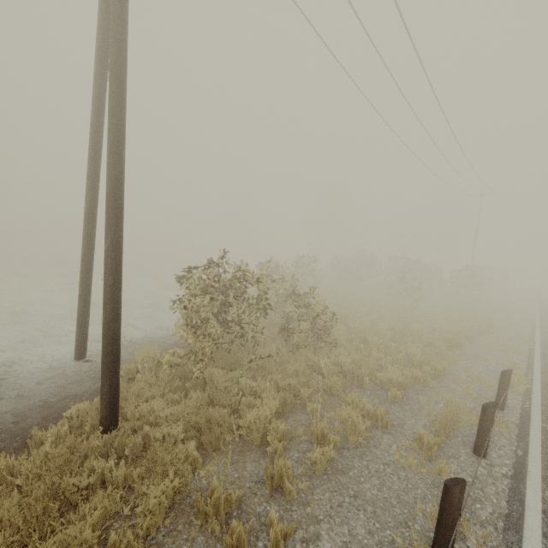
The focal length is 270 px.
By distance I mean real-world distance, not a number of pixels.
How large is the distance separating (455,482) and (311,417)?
2.56m

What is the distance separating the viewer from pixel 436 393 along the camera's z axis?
7.20m

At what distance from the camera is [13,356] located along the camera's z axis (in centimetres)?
746

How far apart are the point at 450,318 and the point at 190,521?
656 inches

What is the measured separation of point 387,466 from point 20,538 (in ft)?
15.8

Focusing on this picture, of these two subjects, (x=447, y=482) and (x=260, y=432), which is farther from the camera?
(x=260, y=432)

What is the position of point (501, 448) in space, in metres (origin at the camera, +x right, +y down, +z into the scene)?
(4.36, 3.34, 5.26)

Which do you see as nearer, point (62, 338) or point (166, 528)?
point (166, 528)

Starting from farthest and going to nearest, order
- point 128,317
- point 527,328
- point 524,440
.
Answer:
1. point 527,328
2. point 128,317
3. point 524,440

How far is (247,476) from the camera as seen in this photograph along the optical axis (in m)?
4.08

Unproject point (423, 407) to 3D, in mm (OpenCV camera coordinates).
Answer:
(3530, 3145, 6473)

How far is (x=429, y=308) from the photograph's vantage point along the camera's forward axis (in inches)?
686

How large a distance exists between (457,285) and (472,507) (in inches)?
973

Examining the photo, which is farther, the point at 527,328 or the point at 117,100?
the point at 527,328

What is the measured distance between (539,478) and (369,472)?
2743mm

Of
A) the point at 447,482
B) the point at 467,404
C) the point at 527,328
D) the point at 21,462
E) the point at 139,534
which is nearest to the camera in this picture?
the point at 139,534

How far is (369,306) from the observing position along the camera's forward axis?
17016mm

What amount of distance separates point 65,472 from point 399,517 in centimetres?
446

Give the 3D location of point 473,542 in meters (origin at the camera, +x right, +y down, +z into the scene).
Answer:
(2.51, 3.36, 3.43)

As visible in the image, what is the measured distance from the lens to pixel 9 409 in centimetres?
529

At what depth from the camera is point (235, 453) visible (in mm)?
4559

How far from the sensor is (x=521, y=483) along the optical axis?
432 centimetres
